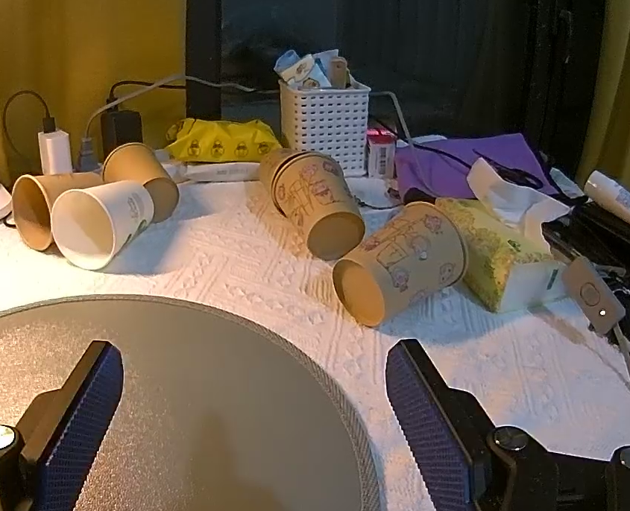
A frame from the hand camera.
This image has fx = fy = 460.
Pixel x=488, y=395 and the white basket seen at x=324, y=128: distance, in m? Answer in a sentence.
Answer:
The Euclidean distance from pixel x=488, y=395 to the white basket seen at x=324, y=128 measures 0.377 meters.
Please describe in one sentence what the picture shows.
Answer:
Two gripper fingers extend over a table on which several paper cups lie on their sides, with a basket, a box of tissues, a purple item and various cables behind and beside them.
Work out which of the white cup seen at x=98, y=232 and the white basket seen at x=324, y=128 is closer to the camera. Answer in a sentence.
Answer:
Checking the white cup seen at x=98, y=232 against the white basket seen at x=324, y=128, the one with less depth is the white cup.
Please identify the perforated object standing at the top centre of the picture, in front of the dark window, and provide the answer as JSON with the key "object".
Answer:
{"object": "white plastic basket"}
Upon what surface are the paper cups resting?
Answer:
The paper cups are resting on a table covered with a white, textured cloth.
I'm trying to figure out if pixel x=33, y=73 or the tissue pack seen at x=506, y=258 is closer to the camera. Which? Answer in a sentence.
Answer:
Between the tissue pack seen at x=506, y=258 and pixel x=33, y=73, the nearer to the camera turns out to be the tissue pack seen at x=506, y=258.
Distance from camera to pixel x=194, y=163: does it exceed 1 meter?
Answer:
no
